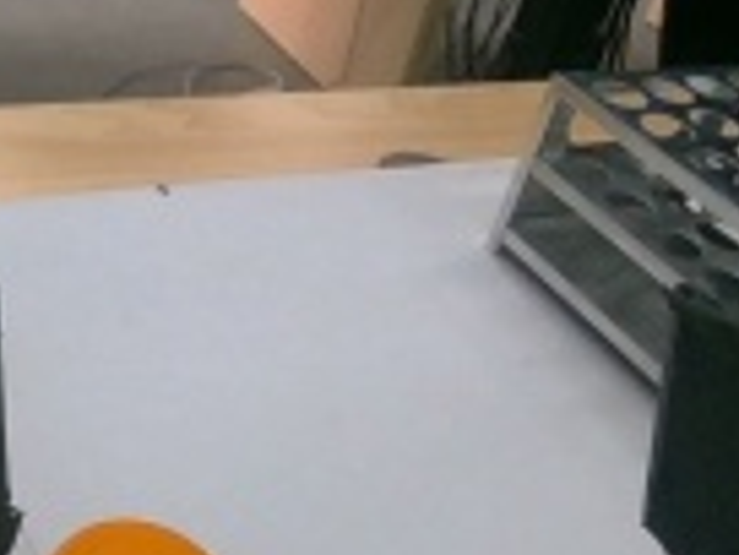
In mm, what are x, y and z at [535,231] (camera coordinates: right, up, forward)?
(58, 16, 442)

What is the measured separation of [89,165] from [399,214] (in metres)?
0.125

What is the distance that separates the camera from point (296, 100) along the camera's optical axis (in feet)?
1.878

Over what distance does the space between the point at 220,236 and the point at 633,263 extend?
0.141 meters

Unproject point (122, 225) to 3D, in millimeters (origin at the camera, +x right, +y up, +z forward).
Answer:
(-86, 18, 403)

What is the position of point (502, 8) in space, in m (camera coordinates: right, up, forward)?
(0.200, 0.417, 1.916)

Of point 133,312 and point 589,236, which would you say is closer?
point 133,312

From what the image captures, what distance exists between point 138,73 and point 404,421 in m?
1.796

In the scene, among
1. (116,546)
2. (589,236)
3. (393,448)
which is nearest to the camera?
(116,546)

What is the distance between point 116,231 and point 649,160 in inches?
6.96

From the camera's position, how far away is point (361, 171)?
19.07 inches

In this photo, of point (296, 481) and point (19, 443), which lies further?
point (296, 481)

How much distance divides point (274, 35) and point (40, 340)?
6.778ft

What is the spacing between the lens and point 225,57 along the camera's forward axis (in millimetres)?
2215

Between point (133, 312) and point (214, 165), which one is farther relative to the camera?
point (214, 165)

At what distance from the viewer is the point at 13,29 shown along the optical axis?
2077mm

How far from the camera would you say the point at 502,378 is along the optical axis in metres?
0.394

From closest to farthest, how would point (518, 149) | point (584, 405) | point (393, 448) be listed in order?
point (393, 448), point (584, 405), point (518, 149)

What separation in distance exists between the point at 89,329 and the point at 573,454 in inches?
6.01

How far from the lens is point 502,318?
1.389ft

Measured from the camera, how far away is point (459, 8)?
1.900 metres

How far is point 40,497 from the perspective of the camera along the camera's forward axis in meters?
0.290

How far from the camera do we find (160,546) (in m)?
0.128
